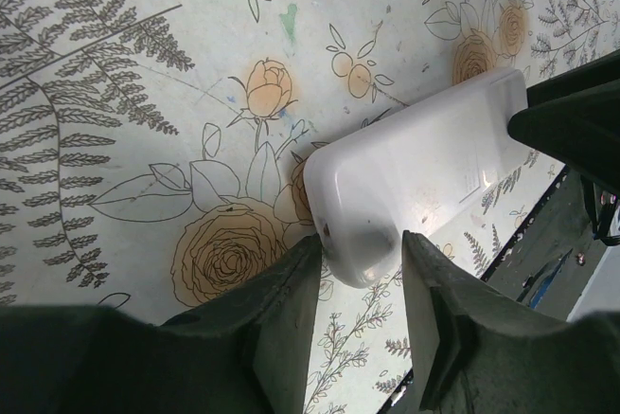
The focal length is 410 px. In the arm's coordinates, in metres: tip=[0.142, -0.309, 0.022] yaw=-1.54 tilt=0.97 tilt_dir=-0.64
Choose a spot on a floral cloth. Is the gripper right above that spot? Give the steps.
Floral cloth: pixel (165, 75)
Spot straight below the gripper: (360, 242)
Gap right in the image: about -0.059 m
Gap up in the image: about 0.057 m
Image right, in the arm's axes = (cos(yaw), sin(yaw)) = (cos(-1.54), sin(-1.54)) = (0.031, -1.000)
Image up, in the arm's axes = (-sin(yaw), cos(yaw)) = (1.000, 0.031)
Move = gap right * image right + gap up * image up = -0.059 * (0.031, -1.000) + 0.057 * (1.000, 0.031) = (0.055, 0.061) m
Target = tip + move = (0.142, -0.309) + (0.055, 0.061) = (0.197, -0.248) m
Distance to move = sqrt(0.055^2 + 0.061^2) = 0.082 m
Lined up (within 0.02 m)? 0.082 >= 0.02, so no
